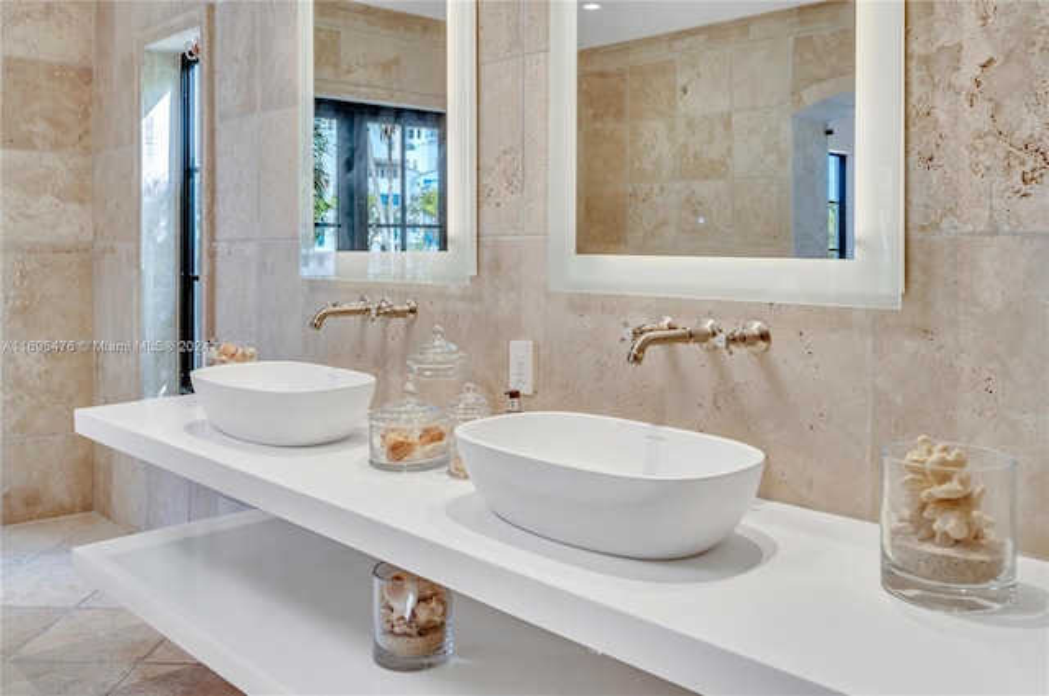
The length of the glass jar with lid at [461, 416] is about 0.16 m.
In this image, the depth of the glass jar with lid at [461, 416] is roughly 2.38 m.
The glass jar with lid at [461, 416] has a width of 0.08 m.
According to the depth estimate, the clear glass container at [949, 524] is 1.77 m from the camera.
